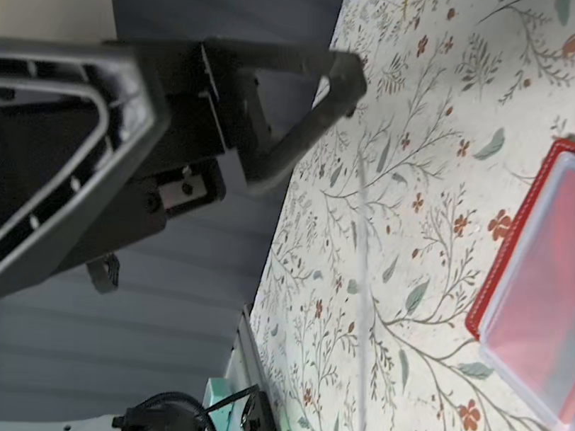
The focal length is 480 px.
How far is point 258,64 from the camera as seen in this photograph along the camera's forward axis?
0.20 m

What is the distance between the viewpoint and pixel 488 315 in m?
0.22

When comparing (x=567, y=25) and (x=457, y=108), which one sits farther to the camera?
(x=457, y=108)

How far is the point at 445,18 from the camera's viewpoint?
1.179 ft

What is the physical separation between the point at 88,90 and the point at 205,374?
2.470 ft

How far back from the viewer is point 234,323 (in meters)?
0.80

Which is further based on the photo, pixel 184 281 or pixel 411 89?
pixel 184 281

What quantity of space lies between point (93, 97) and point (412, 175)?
28.1 cm

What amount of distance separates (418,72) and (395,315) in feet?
0.62

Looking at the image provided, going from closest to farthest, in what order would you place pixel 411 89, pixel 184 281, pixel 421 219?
pixel 421 219 < pixel 411 89 < pixel 184 281

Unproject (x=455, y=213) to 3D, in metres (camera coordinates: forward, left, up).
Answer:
(0.291, -0.108, 0.001)

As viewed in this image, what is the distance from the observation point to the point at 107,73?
0.356 ft

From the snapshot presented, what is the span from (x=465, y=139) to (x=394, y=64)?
0.540 feet

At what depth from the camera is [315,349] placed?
0.46 meters

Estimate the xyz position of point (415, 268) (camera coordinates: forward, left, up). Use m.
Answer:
(0.319, -0.090, -0.035)

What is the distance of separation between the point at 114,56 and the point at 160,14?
1.994 feet

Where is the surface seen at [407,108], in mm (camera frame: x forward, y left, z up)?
(388, -102, 84)

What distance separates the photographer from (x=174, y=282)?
760 millimetres

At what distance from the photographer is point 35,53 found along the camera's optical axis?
0.372 feet

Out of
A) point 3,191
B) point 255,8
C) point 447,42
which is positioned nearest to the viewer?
point 3,191

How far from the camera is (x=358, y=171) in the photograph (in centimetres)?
45.8

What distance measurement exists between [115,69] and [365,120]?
0.39 m

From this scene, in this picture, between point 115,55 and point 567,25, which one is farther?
point 567,25
